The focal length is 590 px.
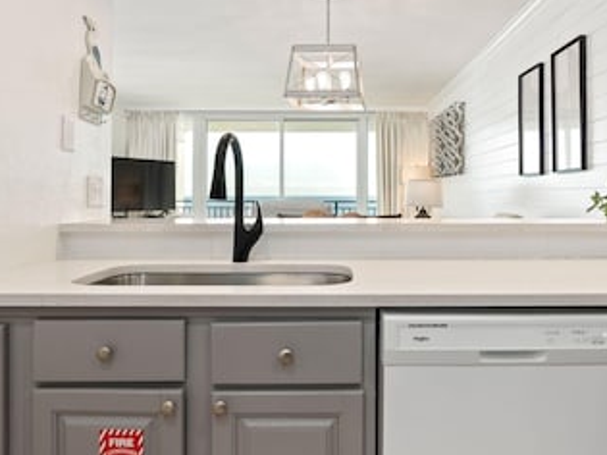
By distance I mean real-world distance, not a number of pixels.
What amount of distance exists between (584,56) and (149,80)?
490cm

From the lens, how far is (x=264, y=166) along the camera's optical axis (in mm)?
8482

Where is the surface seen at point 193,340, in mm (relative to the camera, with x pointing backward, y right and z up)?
(-1366, -240, -252)

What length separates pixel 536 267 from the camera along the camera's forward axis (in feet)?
5.79

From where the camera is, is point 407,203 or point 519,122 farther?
point 407,203

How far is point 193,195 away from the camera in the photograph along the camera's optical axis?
346 inches

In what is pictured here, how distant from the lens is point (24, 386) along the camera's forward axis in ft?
4.57

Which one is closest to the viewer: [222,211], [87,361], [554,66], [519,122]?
[87,361]

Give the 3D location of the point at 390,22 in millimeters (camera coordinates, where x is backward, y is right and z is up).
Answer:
(-4223, 634, 1475)

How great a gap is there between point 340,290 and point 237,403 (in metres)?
0.34

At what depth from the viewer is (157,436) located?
1.36 meters

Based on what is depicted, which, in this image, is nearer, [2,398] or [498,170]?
[2,398]

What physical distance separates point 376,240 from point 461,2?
2.36 m

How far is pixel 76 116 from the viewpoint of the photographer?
83.8 inches

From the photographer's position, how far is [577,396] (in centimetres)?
124

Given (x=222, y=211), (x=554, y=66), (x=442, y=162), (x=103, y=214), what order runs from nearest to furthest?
(x=103, y=214), (x=554, y=66), (x=442, y=162), (x=222, y=211)

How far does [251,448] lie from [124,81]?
608cm

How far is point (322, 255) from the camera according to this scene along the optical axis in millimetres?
2049

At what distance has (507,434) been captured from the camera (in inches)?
49.4

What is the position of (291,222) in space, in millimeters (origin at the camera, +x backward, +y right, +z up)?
(-2105, -33, 18)

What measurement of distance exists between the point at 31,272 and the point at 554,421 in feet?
4.58

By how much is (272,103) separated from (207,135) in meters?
1.26
